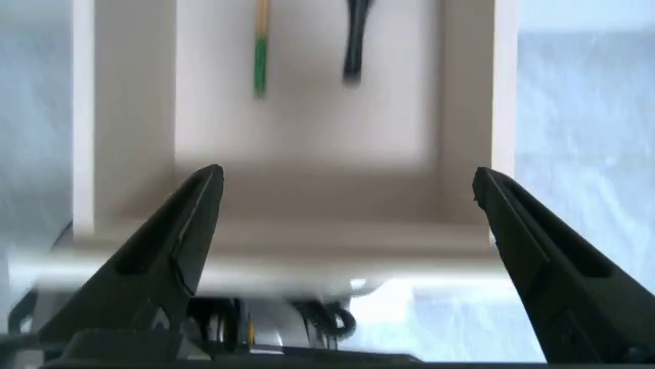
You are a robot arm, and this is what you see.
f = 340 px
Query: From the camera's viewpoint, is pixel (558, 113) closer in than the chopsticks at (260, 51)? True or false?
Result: false
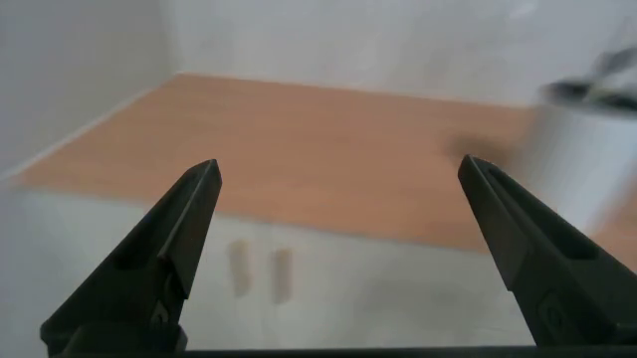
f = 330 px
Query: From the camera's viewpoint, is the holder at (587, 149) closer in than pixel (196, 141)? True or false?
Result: true
